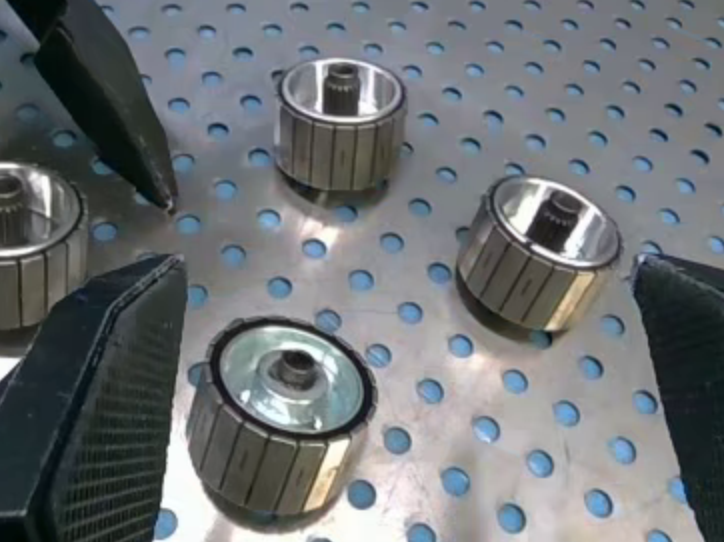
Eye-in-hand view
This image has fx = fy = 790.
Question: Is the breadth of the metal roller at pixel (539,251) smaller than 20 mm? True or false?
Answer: false

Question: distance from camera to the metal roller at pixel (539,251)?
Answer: 187 mm

